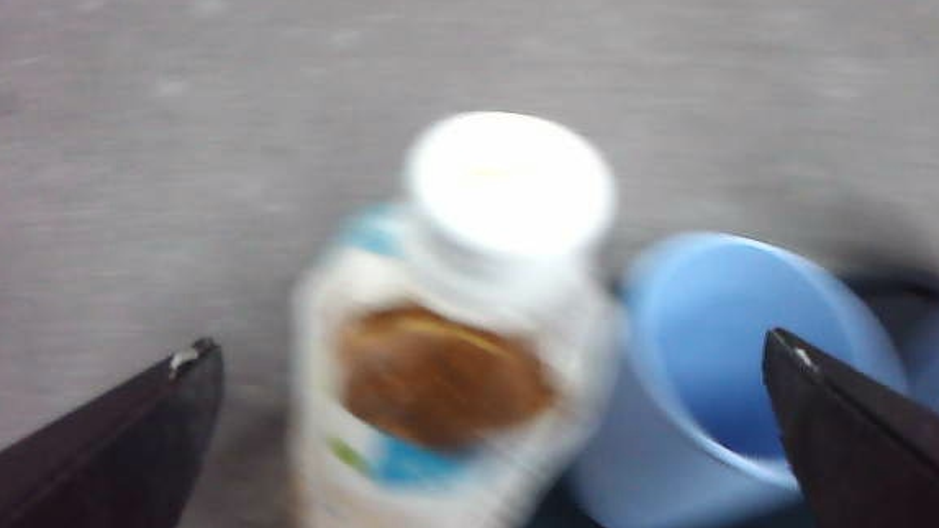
### Tell me the horizontal and vertical moves to align the end effector with the white cap. Measure in cm. Return JSON. Positive means right and down.
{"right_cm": 0.1, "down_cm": -2.9}

### How far in the gripper's pointing direction does the bottle lie beyond the fingertips? Measure in cm. Return JSON.
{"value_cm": 0.6}

### Are you pointing at the bottle closely enough that the miss is under 2 centimeters? Return JSON.
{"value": true}

### Estimate how far from the lens the white cap is. Measure in cm. Return JSON.
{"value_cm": 11.4}

